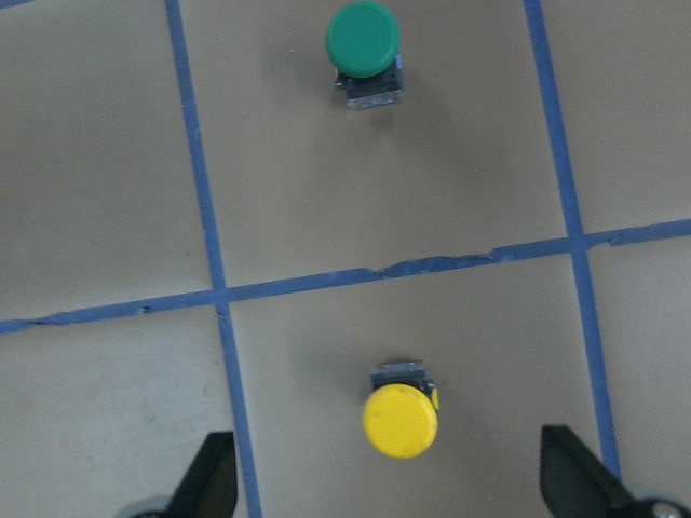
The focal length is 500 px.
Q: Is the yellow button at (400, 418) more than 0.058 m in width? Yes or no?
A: no
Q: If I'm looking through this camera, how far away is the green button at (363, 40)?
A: The camera is 0.251 m from the green button at (363, 40).
